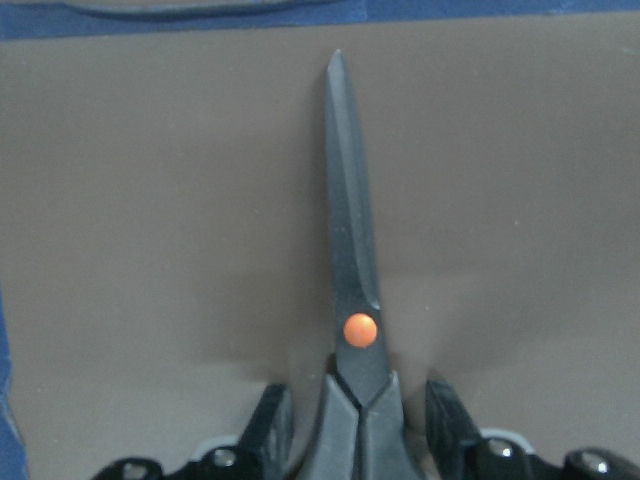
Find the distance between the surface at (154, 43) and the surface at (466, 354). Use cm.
They're about 13.4 centimetres apart.
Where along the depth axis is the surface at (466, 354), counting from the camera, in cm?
Its depth is about 15.1 centimetres.
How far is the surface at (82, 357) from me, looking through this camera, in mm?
The camera is 145 millimetres from the surface at (82, 357).
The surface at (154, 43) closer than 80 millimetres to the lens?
No
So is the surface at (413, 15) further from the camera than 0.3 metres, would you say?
No
